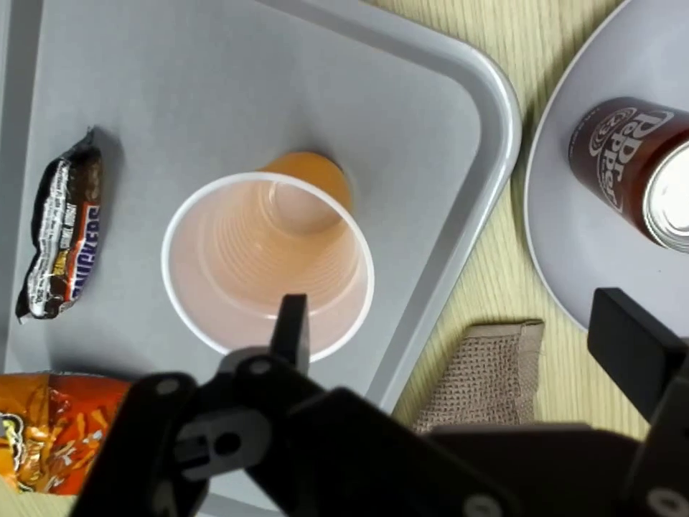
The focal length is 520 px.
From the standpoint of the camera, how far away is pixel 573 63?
28.1 centimetres

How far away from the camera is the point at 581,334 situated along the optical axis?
0.368 m

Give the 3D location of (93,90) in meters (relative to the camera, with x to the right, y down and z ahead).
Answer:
(-0.152, -0.101, 0.318)

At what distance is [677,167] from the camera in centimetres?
21.3

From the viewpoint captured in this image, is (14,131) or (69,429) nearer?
(14,131)

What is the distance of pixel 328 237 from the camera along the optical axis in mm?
337

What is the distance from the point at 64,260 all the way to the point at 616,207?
1.076 feet

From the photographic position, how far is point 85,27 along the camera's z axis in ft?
0.996

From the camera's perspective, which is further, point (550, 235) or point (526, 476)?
point (550, 235)

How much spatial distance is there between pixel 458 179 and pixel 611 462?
0.257m

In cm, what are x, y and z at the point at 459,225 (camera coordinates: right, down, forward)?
(7.2, -2.0, 32.6)

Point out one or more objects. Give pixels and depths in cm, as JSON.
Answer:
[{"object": "brown cloth", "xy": [490, 378], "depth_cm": 36.3}]

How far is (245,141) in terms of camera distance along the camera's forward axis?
1.063 feet

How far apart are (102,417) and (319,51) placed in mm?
287

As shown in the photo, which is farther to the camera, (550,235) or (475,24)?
(550,235)

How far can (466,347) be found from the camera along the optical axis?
362 millimetres

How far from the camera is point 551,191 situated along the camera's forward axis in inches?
12.59

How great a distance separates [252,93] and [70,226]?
0.140m
